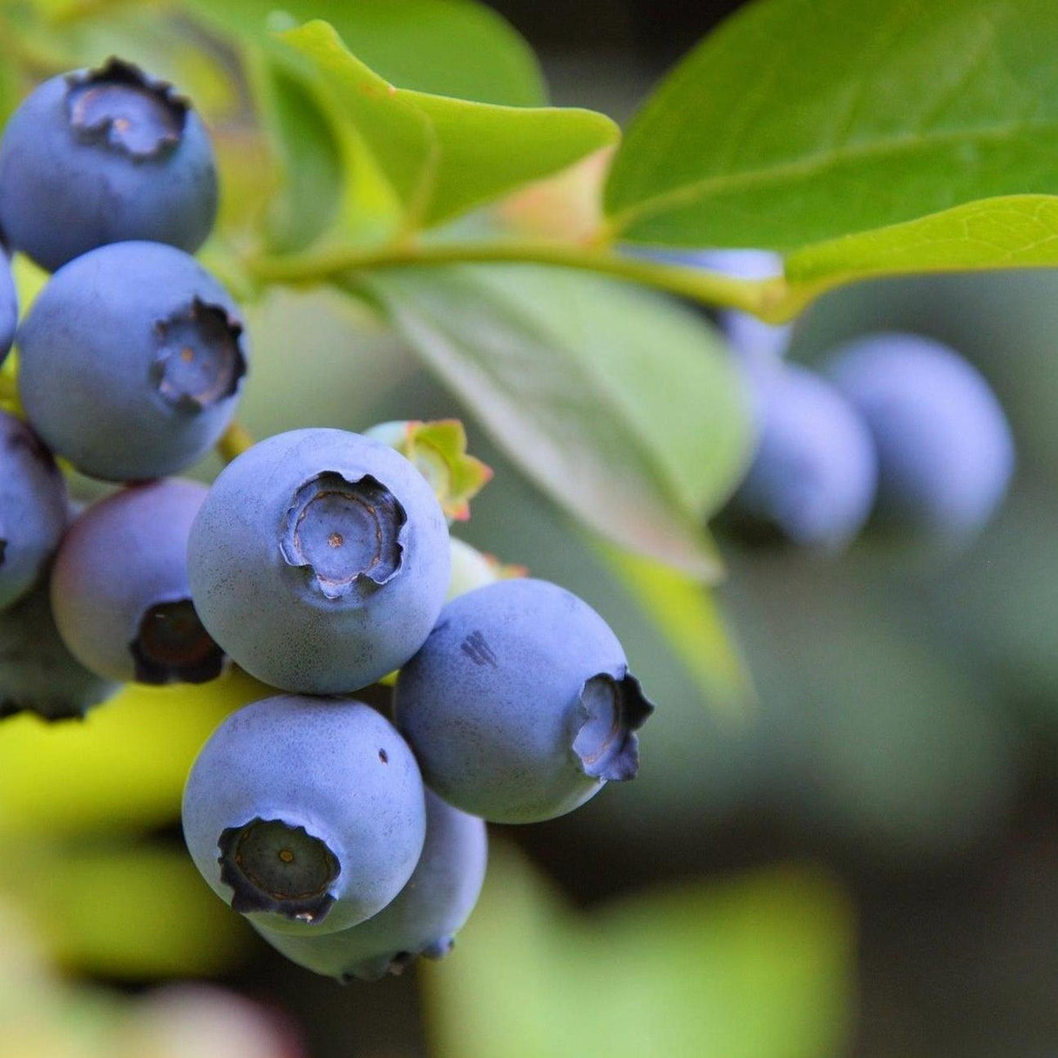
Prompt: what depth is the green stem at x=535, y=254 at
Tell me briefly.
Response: Around 15.2 centimeters.

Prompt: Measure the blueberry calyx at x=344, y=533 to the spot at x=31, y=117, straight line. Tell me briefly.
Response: Somewhere around 4.0 centimeters.

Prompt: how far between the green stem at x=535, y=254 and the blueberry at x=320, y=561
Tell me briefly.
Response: Close to 4.9 centimeters.

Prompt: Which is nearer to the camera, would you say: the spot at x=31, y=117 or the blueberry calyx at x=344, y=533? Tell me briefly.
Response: The blueberry calyx at x=344, y=533, I think.

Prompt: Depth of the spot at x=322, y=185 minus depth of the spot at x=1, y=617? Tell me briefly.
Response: About 3.6 centimeters further away.

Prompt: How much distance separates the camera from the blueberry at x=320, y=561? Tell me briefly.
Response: 11.0 centimeters, roughly.

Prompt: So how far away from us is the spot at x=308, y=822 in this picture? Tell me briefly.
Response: It's 11.1 centimeters away.

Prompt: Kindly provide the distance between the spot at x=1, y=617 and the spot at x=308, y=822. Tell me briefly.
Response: Estimated: 3.0 centimeters.

